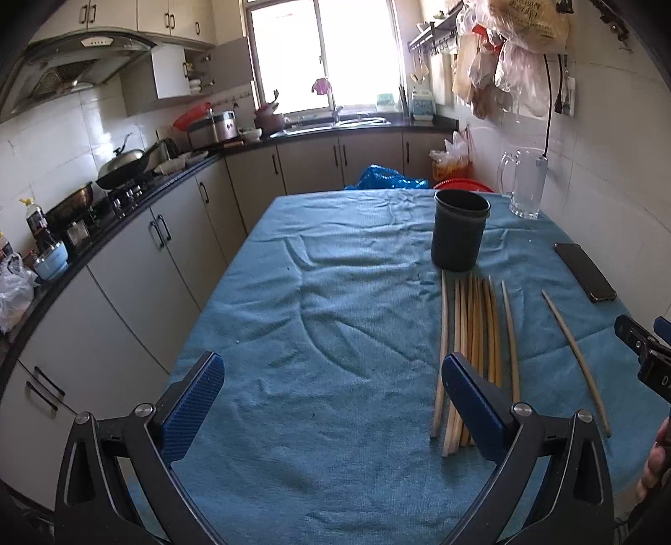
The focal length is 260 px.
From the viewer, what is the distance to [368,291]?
1.108 feet

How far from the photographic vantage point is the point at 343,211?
0.54 meters

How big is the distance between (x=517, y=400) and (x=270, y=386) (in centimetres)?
25.1

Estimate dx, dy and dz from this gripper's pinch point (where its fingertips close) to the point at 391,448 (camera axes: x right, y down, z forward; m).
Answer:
(0.050, 0.109, 0.051)

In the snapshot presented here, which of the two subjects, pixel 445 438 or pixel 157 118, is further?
pixel 157 118

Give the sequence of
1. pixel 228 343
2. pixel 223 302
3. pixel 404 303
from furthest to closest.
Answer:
pixel 223 302 → pixel 404 303 → pixel 228 343

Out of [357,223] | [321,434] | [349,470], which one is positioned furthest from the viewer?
[357,223]

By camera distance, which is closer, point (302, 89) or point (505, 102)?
point (505, 102)

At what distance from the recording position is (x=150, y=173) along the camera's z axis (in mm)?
1025

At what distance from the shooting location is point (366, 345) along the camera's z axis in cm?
27.2

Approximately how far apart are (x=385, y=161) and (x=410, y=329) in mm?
1342

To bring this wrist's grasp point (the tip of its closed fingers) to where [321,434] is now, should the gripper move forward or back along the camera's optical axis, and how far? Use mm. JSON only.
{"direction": "forward", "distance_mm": 67}

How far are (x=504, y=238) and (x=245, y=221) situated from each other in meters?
1.63

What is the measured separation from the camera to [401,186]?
0.84 m

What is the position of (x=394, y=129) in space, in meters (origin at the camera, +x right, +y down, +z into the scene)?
(0.343, -0.848, 1.253)

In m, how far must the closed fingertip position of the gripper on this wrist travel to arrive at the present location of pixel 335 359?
0.14

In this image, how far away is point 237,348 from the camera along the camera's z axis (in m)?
0.28

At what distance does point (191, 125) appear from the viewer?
123.3 cm

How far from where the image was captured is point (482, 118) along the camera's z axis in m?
0.83

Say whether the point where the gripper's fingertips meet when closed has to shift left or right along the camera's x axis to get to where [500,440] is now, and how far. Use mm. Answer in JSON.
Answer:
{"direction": "right", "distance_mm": 52}

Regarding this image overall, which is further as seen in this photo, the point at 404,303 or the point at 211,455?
the point at 404,303

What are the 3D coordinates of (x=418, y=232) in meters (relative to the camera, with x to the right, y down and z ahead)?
(0.154, -0.085, 0.444)

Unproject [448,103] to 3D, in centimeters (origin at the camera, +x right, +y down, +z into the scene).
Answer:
(70.4, -107.6, 118.9)

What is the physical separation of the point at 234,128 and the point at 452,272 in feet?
5.39

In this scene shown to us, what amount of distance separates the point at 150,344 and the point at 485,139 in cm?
169.0

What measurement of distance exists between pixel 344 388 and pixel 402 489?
0.372ft

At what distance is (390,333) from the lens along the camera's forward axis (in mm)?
282
